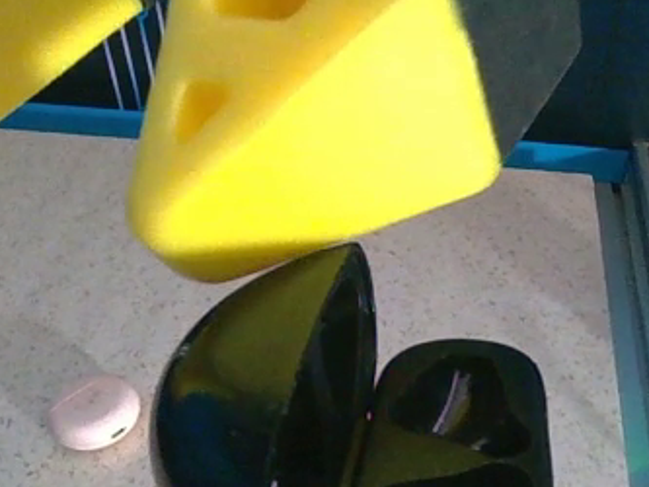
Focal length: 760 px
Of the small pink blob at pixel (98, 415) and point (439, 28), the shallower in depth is point (439, 28).
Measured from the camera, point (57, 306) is 53.5 centimeters away.
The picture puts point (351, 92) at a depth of 7.0 centimeters.
